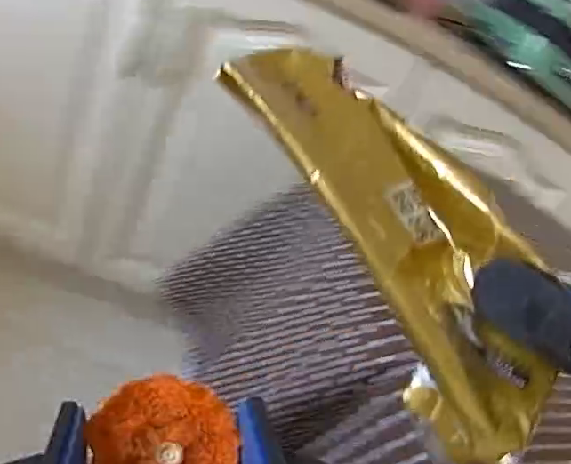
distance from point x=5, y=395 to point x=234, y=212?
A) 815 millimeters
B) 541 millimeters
B) 541 millimeters

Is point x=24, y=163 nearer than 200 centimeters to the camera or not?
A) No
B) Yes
B) Yes

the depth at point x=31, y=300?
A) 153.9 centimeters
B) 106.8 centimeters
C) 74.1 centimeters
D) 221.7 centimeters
B) 106.8 centimeters

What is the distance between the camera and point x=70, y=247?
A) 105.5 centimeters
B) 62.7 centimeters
A) 105.5 centimeters

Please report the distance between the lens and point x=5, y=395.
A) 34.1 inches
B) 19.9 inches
A) 34.1 inches

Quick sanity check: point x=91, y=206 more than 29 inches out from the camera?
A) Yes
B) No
A) Yes

